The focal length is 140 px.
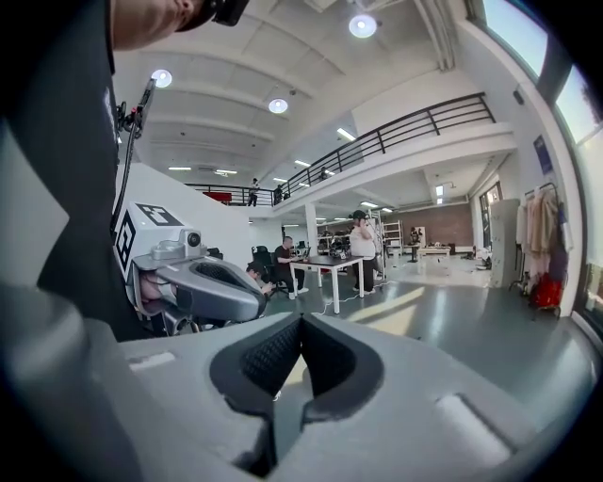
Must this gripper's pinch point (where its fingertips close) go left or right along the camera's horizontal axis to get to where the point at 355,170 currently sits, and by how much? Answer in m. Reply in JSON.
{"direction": "right", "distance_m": 1.253}

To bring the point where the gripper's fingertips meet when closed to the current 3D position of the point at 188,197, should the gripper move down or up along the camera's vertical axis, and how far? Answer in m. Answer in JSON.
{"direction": "up", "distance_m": 1.273}

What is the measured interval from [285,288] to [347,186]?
9.774ft

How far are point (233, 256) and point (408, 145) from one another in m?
5.25

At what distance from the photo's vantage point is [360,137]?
291.5cm

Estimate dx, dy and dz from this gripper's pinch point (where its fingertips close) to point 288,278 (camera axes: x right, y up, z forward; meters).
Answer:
(-0.298, -0.645, 2.723)

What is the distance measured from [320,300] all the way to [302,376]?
161.0 cm

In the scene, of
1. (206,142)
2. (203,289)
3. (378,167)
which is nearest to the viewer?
(203,289)

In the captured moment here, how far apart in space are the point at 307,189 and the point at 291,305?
3574mm

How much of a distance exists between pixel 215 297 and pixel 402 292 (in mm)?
3051

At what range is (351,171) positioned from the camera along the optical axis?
3.20 metres

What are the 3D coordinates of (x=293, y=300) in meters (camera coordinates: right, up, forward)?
(-0.201, -1.107, 2.651)

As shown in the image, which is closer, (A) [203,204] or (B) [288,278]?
(B) [288,278]

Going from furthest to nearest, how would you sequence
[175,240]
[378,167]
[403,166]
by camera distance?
[378,167] > [403,166] > [175,240]

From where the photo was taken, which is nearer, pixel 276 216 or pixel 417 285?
pixel 417 285

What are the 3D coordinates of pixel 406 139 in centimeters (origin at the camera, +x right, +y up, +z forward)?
(225.0, 228.6, 230.8)

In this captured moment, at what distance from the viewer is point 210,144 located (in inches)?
185.70

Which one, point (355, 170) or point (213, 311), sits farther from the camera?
point (355, 170)

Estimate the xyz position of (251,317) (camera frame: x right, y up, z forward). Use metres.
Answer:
(-0.049, -0.068, 0.118)

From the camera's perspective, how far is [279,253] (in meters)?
2.81

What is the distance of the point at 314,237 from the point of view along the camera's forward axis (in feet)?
15.22

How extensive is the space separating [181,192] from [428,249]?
7.41 meters

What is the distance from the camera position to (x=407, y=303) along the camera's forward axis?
186.1cm

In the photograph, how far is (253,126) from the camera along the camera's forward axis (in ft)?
14.72

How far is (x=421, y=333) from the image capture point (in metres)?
1.15

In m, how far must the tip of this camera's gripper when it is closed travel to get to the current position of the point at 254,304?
0.04

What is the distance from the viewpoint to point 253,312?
119 mm
